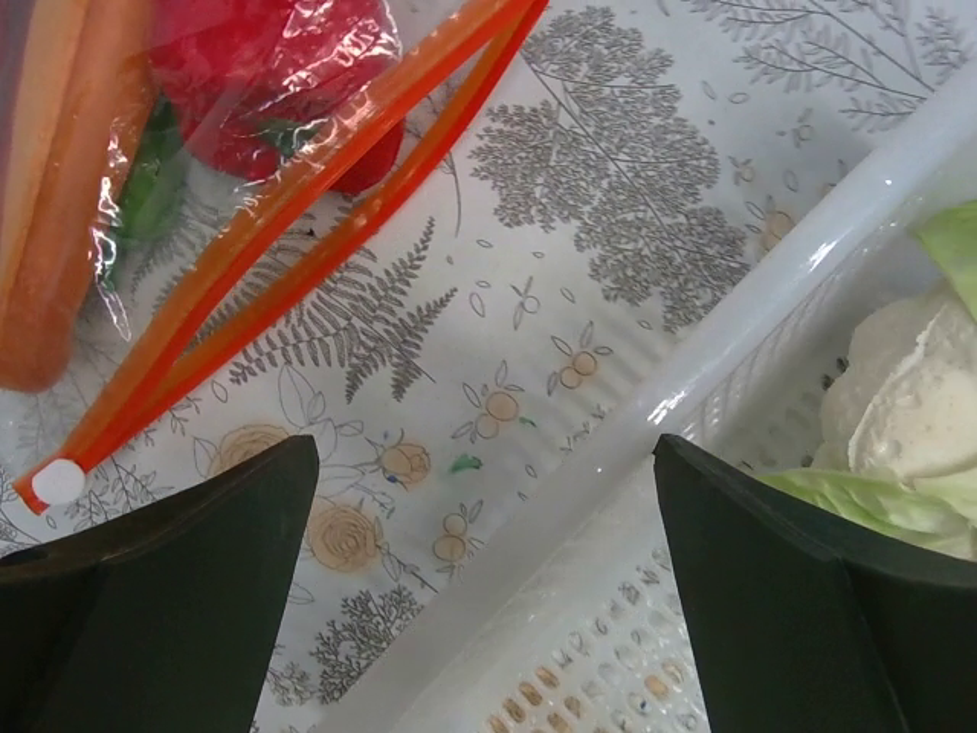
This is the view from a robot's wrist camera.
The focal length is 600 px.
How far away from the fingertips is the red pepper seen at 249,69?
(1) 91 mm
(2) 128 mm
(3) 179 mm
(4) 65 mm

2

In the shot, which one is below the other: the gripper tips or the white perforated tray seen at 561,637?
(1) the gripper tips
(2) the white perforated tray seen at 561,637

2

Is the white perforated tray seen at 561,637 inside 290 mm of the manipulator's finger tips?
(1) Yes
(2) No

1

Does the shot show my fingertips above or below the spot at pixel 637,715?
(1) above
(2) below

1

